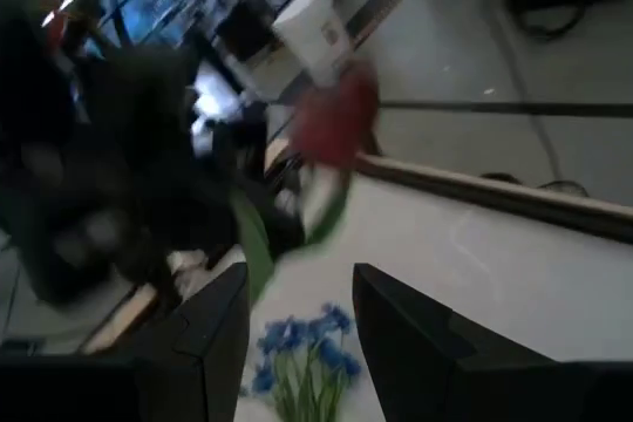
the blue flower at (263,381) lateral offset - 2 cm left
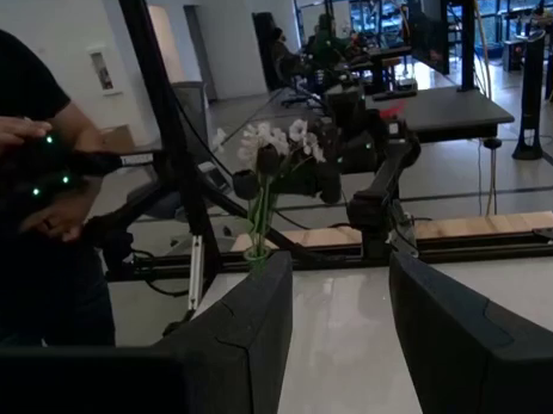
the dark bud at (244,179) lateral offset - 10 cm left
